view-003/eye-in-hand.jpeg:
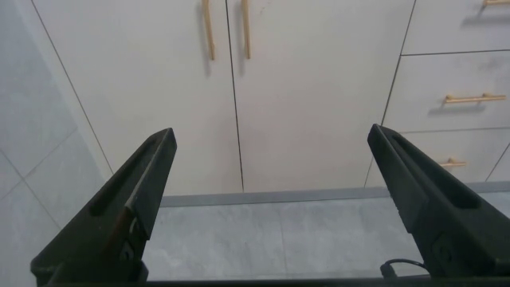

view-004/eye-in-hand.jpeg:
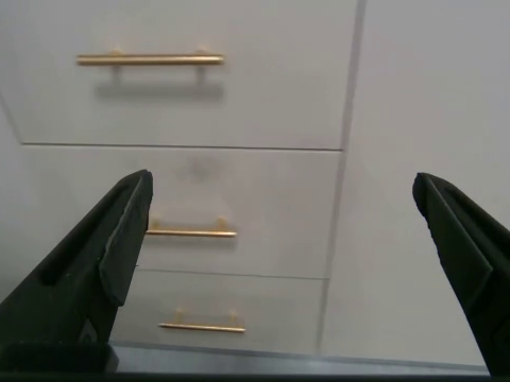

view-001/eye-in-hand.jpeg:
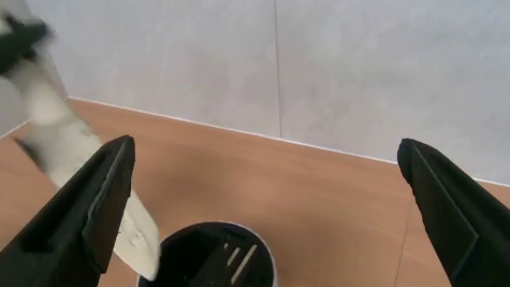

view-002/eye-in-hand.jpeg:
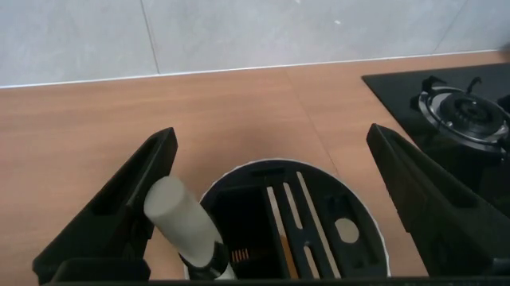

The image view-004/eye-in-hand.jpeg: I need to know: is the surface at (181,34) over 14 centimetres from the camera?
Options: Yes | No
Yes
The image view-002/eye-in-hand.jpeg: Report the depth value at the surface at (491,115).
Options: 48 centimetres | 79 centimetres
48 centimetres
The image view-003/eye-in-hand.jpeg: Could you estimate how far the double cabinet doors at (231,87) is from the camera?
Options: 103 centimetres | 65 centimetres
65 centimetres
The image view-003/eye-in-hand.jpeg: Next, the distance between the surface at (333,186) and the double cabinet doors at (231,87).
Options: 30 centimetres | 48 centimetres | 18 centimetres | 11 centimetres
48 centimetres
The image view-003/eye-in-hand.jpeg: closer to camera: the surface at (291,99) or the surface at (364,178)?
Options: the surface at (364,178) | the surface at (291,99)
the surface at (291,99)
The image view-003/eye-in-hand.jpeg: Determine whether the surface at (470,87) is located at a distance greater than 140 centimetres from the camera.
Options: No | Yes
No
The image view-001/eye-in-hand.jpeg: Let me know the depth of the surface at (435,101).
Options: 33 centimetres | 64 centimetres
64 centimetres
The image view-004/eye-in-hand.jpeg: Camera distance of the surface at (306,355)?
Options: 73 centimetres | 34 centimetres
73 centimetres
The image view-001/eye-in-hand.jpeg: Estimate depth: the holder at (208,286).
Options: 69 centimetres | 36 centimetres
36 centimetres
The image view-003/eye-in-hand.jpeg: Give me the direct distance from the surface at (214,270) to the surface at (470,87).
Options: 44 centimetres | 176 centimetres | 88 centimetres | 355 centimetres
88 centimetres
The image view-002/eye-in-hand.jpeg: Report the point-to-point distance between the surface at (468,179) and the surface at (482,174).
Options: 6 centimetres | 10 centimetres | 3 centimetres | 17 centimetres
3 centimetres
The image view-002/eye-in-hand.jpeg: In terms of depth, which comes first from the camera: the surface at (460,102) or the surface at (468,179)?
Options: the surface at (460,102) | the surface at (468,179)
the surface at (468,179)
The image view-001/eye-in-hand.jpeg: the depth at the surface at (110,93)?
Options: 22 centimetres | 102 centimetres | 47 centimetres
102 centimetres
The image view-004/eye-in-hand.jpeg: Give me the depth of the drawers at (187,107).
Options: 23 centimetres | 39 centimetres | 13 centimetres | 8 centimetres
39 centimetres
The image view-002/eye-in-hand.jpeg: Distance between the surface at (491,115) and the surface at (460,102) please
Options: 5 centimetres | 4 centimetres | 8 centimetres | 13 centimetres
5 centimetres
